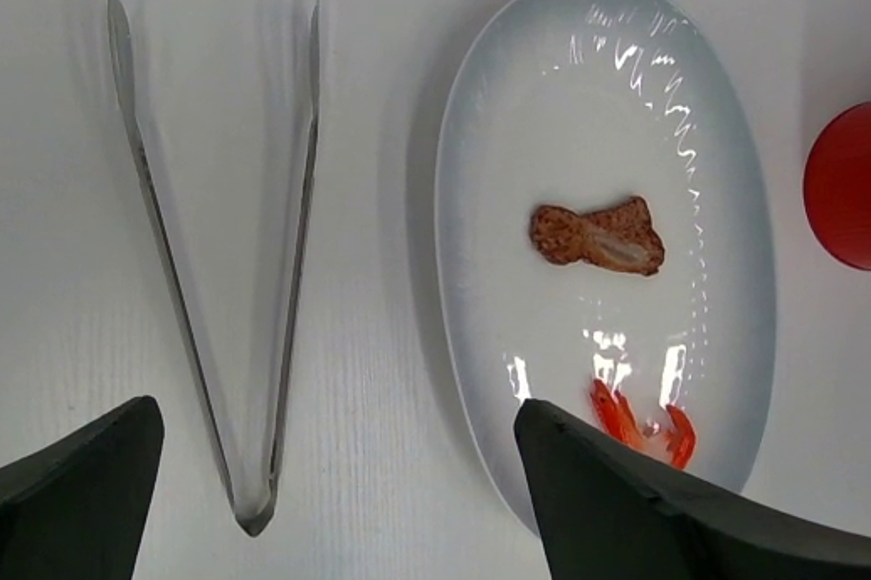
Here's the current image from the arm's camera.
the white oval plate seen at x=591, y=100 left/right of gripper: Right
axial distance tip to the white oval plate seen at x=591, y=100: 25.6 centimetres
